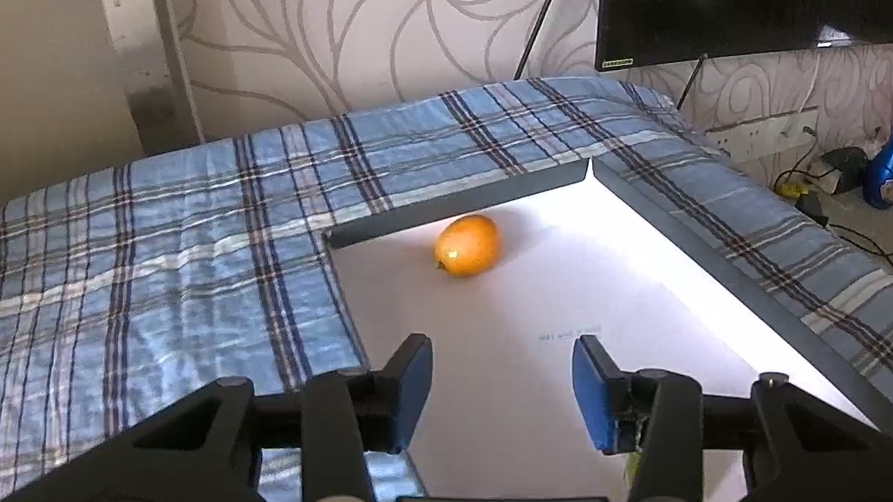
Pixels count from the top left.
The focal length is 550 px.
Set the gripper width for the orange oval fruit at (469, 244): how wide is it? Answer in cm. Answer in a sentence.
That'd be about 3.6 centimetres.
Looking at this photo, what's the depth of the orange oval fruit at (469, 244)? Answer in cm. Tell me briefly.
Estimated at 29.2 centimetres.
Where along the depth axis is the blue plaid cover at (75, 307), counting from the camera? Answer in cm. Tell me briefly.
Looks like 27.7 centimetres.
